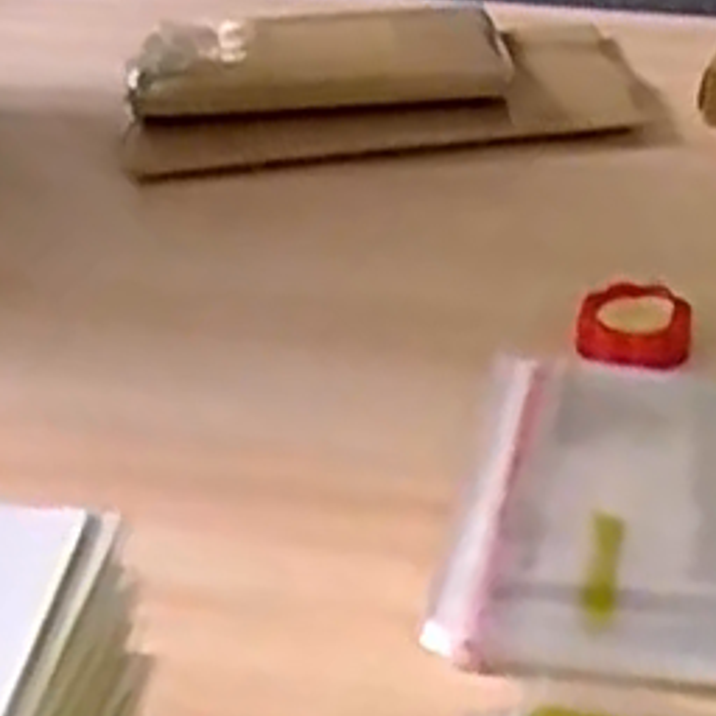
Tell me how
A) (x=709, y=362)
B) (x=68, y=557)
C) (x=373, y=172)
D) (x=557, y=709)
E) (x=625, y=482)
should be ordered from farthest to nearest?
(x=373, y=172) → (x=709, y=362) → (x=625, y=482) → (x=557, y=709) → (x=68, y=557)

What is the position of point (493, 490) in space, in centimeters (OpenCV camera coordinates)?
(6.7, 6.6, 83.4)

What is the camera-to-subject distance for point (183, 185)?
1131 millimetres

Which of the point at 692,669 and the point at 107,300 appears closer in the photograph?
the point at 692,669

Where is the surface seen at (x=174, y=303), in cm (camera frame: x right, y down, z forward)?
(-11.1, -3.3, 101.8)

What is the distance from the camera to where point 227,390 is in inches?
37.43

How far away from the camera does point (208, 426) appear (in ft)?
3.045

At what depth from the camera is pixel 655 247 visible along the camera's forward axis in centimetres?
104.1

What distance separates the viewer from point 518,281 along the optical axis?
1035mm

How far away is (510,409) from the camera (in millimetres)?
888

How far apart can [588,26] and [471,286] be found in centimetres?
34.5

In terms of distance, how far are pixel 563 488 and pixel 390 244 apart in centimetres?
29.2

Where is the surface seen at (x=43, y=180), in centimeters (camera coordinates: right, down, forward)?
(-20.7, -11.7, 111.3)

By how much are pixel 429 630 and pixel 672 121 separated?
1.754ft

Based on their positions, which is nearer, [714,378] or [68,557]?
[68,557]

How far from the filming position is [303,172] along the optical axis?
1.157m

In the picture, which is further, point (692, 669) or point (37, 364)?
point (37, 364)

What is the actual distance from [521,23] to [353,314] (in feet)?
1.216

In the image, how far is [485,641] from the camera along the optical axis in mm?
752

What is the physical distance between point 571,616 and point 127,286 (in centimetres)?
39.4

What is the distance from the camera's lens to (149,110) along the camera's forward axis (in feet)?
3.826

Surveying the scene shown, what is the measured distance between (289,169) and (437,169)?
0.339 feet

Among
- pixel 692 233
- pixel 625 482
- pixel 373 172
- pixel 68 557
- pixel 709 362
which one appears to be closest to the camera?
pixel 68 557
